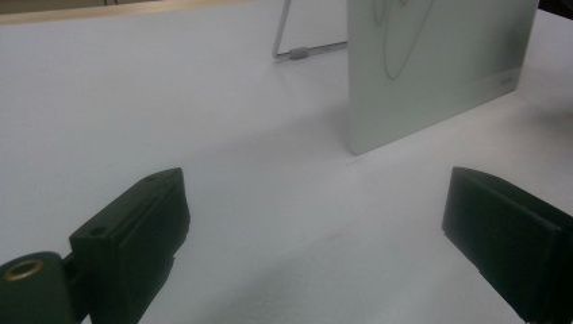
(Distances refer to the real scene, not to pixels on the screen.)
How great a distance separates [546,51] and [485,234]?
1.416 feet

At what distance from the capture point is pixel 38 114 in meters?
0.207

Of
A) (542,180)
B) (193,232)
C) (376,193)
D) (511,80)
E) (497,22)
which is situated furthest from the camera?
(511,80)

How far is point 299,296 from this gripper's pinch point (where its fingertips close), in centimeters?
6.0

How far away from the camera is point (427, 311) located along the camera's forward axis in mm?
135

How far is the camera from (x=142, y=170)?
0.587ft

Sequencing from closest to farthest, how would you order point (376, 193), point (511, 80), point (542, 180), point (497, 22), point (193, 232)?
point (193, 232) → point (376, 193) → point (542, 180) → point (497, 22) → point (511, 80)

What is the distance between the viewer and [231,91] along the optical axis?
0.817ft

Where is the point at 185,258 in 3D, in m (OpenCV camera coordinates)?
(-0.049, 0.048, 0.143)

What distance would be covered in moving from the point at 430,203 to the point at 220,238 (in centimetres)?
12.7

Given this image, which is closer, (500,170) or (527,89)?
(500,170)

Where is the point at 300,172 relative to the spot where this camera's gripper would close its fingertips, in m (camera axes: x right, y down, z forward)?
(-0.001, 0.000, 0.077)

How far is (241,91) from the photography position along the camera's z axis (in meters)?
0.250

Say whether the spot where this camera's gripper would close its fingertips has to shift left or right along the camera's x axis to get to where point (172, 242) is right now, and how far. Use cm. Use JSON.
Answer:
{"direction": "left", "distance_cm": 4.0}

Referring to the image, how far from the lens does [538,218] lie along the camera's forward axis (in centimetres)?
6.2

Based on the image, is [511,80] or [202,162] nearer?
[202,162]

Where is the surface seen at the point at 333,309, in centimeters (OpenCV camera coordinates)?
(2.2, 6.7, 13.2)

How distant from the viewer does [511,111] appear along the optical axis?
26.2 cm

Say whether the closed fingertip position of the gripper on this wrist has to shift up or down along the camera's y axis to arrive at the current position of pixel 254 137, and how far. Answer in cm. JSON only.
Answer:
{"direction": "up", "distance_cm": 2.4}

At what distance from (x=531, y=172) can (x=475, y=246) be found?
0.180 metres

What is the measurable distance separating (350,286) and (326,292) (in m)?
0.012

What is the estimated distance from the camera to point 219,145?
0.201m

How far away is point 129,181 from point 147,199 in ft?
0.395

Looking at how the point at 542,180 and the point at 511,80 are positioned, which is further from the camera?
the point at 511,80

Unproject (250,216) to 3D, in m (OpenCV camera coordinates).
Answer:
(-0.019, 0.031, 0.163)

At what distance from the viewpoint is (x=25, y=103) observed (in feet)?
0.700

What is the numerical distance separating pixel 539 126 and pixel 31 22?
511 millimetres
